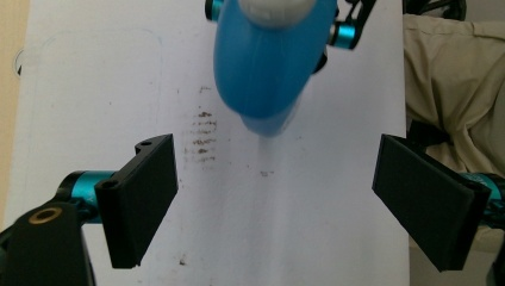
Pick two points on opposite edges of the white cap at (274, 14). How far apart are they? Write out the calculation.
Physical size ≈ 2.3 cm
Edge pixels: (245, 14), (306, 14)
Size in the image = 306 - 245 = 61 px
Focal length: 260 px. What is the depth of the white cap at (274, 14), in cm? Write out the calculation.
Distance from the camera = focal length · physical size / size in the image = 260 · 2.3 / 61 = 9.8 cm
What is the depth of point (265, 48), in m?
0.108
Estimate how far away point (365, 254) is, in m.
0.288
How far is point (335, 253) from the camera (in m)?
0.291
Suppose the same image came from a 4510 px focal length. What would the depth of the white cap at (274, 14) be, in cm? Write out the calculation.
Distance from the camera = focal length · physical size / size in the image = 4510 · 2.3 / 61 = 170.0 cm
